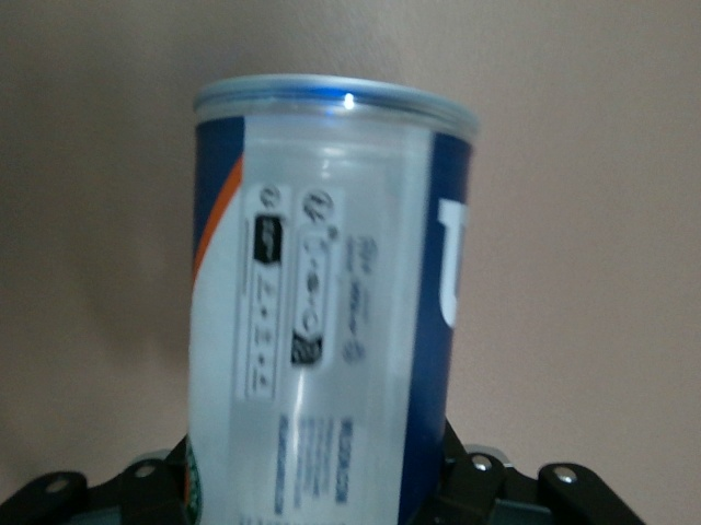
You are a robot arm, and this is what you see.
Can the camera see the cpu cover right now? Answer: No
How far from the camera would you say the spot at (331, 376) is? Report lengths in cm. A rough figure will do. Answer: 9
